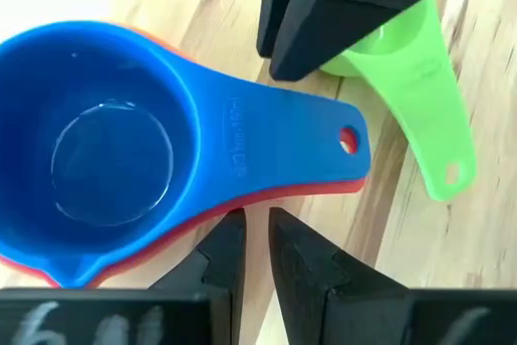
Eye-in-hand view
### From the tips of the fingers, how far is it to the blue plastic measuring cup at (107, 149)? No need to be exact.
0.07 m.

### In the robot's wrist image, does the tool tip move up or down to aim at the red cup at (307, 189)?
Up.

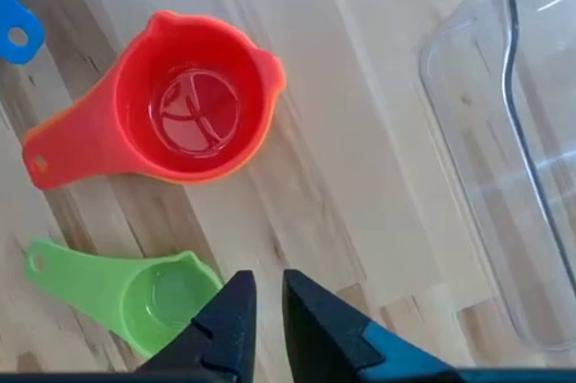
### From the tips of the fingers, how far is it to the red cup at (194, 116)? No need to be exact.
0.17 m.

### In the robot's wrist image, does the tool tip move up or down to aim at the green cup at (138, 298)?
Down.

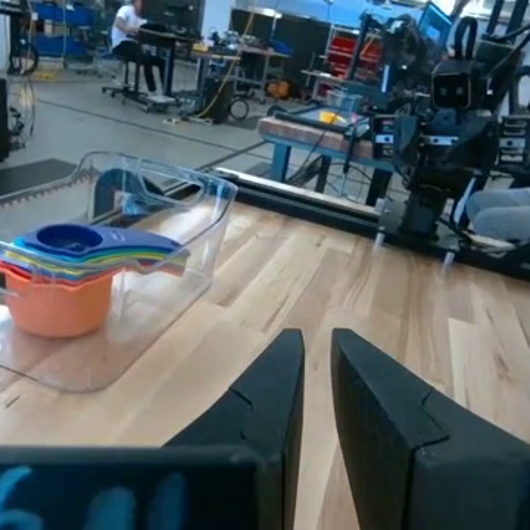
### From the tips of the fingers, how far is it to the measuring cups at (69, 273)? No need to be exact.
0.29 m.

